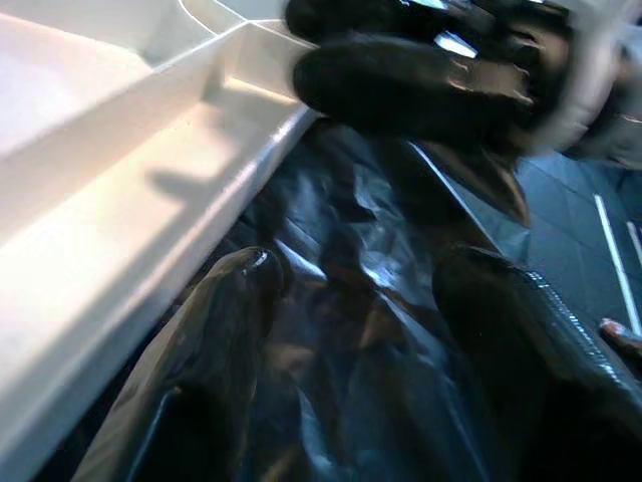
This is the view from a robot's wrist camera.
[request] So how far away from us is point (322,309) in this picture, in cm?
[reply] 15.2 centimetres
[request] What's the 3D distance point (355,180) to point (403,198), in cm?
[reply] 2.9 centimetres
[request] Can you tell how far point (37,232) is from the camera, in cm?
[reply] 11.9 centimetres
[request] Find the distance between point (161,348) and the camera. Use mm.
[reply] 62 millimetres
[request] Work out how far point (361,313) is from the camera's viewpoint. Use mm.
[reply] 159 millimetres
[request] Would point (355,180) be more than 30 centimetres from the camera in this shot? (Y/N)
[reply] N
